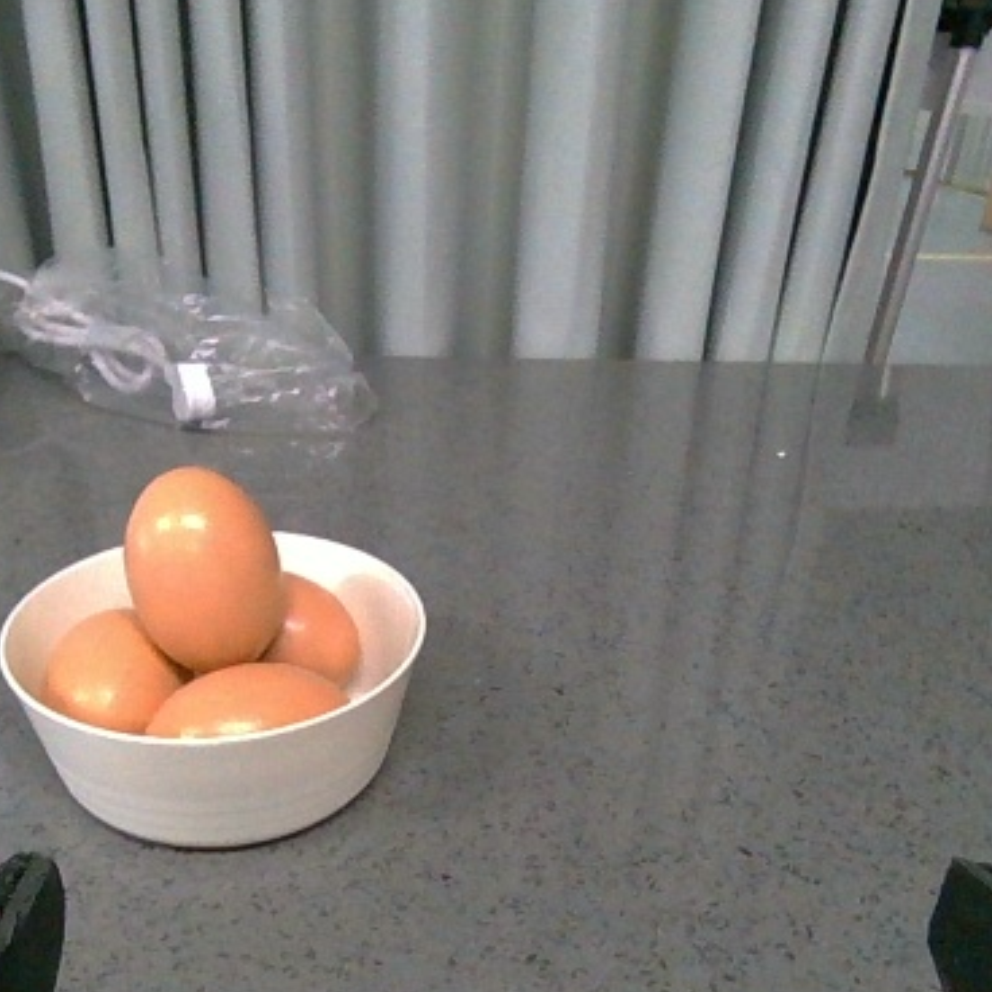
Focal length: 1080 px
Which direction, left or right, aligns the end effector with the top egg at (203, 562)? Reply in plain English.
Left, that's it.
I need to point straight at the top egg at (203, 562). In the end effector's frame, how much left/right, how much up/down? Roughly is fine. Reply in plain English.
Shift 6 cm left and 5 cm down.
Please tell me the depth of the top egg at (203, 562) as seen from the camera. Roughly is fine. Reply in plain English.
29 cm.
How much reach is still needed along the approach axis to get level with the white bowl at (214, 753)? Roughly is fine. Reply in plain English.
About 14 cm along the axis.
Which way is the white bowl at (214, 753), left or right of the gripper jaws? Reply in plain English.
The answer is left.
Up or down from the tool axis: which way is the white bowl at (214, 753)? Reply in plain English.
Shift down.
